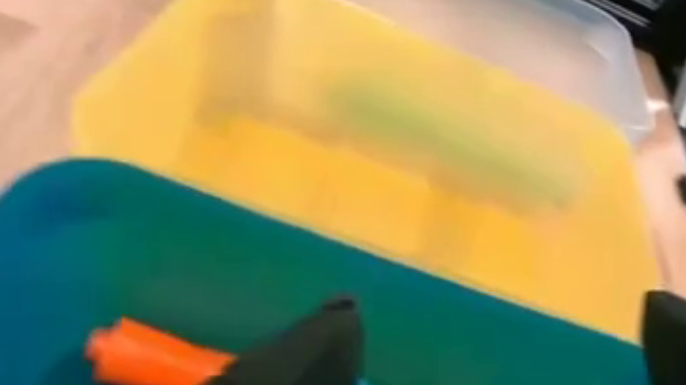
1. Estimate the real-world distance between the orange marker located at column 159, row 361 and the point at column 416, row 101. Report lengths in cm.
~15.4cm
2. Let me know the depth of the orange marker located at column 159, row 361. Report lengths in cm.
~18.4cm
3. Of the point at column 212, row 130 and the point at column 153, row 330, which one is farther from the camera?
The point at column 212, row 130
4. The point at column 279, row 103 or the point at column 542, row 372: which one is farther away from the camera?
The point at column 279, row 103
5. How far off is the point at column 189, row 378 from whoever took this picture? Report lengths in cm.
~18.4cm
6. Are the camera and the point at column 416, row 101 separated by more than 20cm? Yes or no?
Yes
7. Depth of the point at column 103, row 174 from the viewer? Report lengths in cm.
~16.8cm
